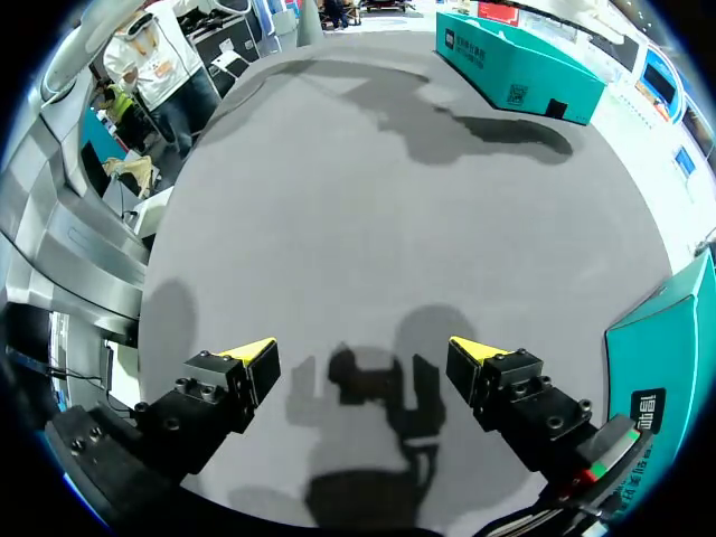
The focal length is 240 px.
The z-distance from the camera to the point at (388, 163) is 27.9 cm.
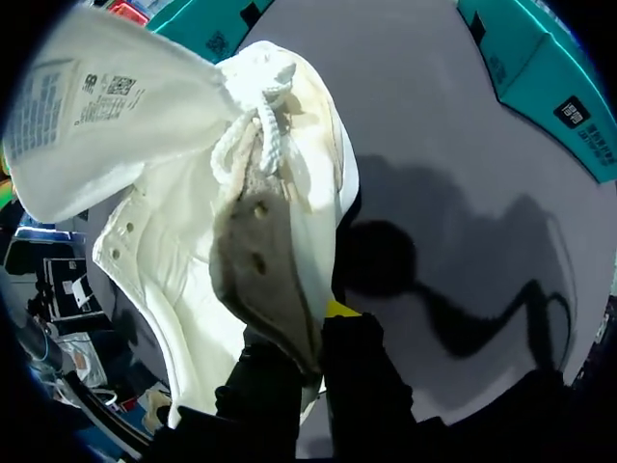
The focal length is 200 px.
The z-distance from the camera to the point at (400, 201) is 17.0 cm.
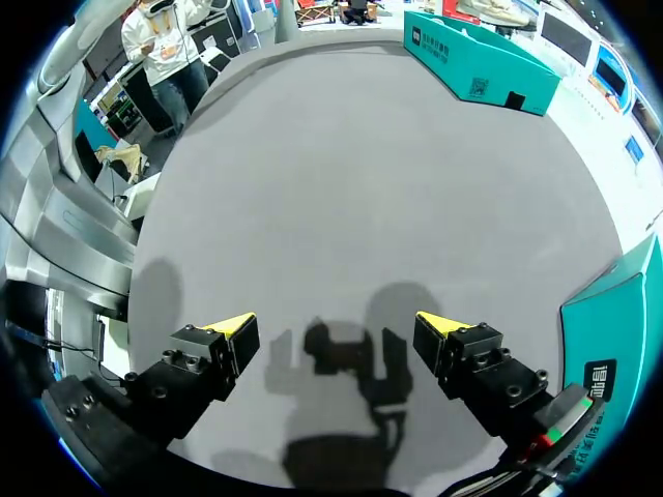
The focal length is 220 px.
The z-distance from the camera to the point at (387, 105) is 32.2 cm.
